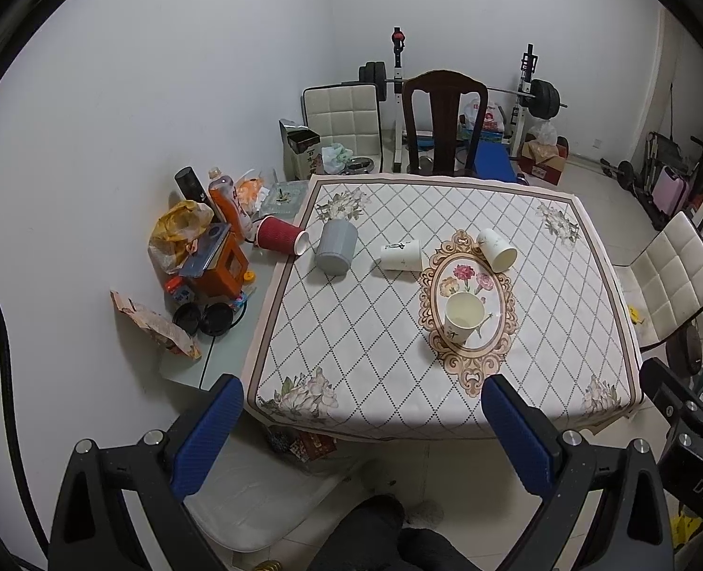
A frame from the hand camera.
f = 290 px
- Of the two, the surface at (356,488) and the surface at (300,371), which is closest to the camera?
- The surface at (300,371) is the nearer one.
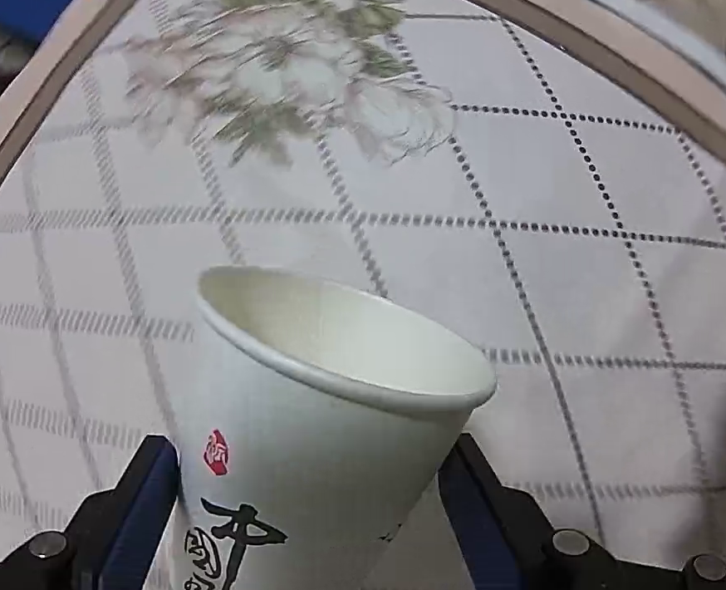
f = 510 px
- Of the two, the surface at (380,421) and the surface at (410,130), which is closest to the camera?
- The surface at (380,421) is the nearer one.
